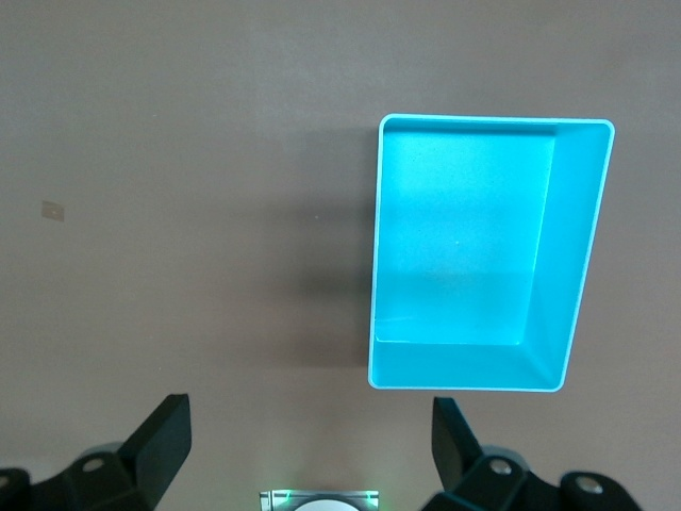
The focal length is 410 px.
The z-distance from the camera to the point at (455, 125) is 0.47 m.
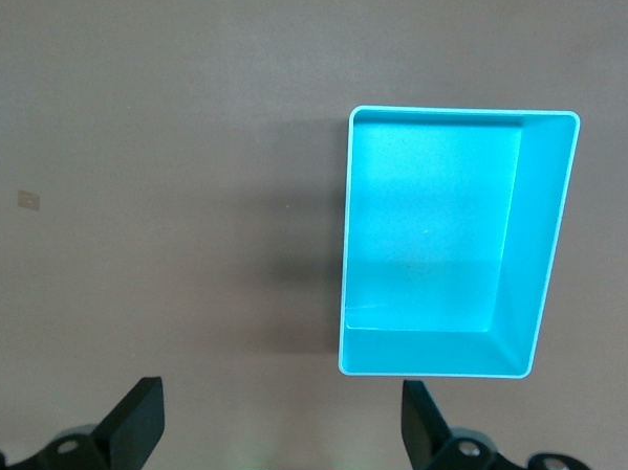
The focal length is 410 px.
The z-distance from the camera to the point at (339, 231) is 0.56 m.
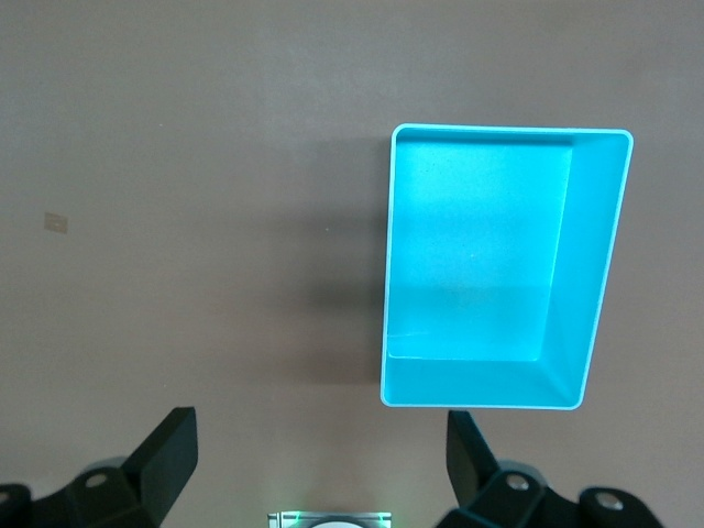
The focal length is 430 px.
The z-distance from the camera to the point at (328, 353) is 0.60 m.
